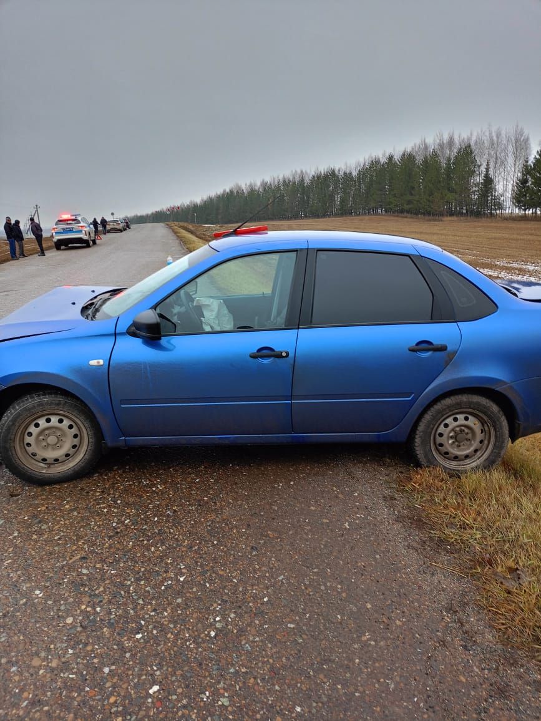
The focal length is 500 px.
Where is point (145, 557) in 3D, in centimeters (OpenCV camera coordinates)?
(-71, 111, 284)

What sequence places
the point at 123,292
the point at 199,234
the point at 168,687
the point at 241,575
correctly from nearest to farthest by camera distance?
1. the point at 168,687
2. the point at 241,575
3. the point at 123,292
4. the point at 199,234

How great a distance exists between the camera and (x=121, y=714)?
6.38 ft

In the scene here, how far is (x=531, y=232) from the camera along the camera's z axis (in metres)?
58.0

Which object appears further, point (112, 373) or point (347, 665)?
point (112, 373)

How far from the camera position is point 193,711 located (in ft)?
6.46

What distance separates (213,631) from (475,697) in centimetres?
116

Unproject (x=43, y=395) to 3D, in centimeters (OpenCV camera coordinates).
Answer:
(-155, 24, 344)

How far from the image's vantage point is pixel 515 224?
7312 cm

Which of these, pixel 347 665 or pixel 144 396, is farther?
pixel 144 396

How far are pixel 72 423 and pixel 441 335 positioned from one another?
2.65 meters

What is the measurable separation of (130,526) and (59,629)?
2.65 ft

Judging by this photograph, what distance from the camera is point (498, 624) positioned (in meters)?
2.44

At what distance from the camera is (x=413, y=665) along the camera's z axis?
2.21 m

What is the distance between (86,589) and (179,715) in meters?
0.90

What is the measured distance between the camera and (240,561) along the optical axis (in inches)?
112

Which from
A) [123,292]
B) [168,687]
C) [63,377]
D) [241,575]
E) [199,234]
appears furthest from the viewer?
[199,234]

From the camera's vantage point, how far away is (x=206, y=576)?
2.71 m

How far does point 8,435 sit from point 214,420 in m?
1.38

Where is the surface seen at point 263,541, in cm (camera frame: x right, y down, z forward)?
(-4, 108, 302)

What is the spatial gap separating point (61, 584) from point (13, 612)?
9.7 inches

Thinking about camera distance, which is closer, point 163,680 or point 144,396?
point 163,680

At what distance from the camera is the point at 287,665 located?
7.18ft
